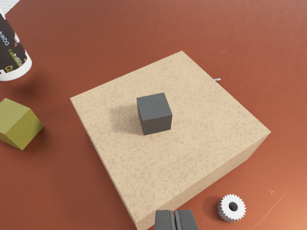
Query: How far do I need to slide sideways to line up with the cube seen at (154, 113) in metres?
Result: Left 0.006 meters.
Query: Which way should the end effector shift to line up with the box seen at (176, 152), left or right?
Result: Right.
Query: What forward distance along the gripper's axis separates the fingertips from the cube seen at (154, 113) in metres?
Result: 0.106 meters.
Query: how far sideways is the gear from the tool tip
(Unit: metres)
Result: Right 0.080 meters.
